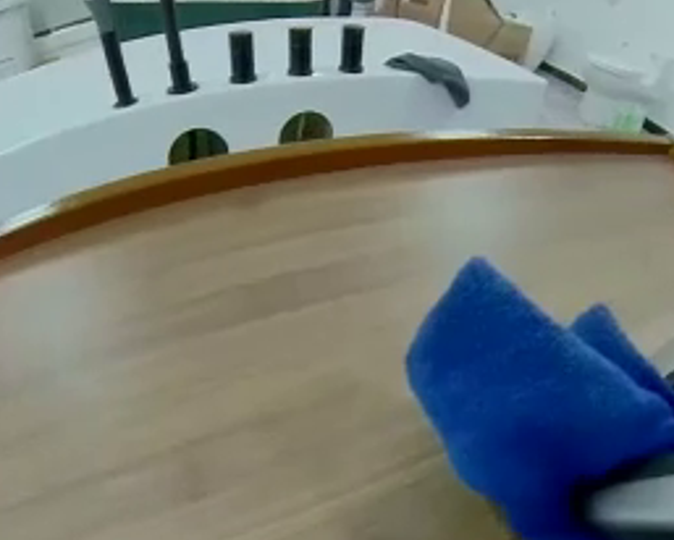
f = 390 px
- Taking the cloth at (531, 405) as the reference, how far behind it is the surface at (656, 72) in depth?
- Roughly 82.1 in
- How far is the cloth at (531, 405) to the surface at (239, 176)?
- Roughly 7.0 in
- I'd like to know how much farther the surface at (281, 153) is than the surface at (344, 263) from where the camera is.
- Roughly 1.4 in
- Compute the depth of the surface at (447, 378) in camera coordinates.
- Roughly 3.7 in
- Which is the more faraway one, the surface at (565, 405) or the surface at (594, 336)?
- The surface at (594, 336)
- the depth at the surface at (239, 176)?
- Roughly 8.2 in
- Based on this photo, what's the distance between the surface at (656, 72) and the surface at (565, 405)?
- Roughly 129.8 in
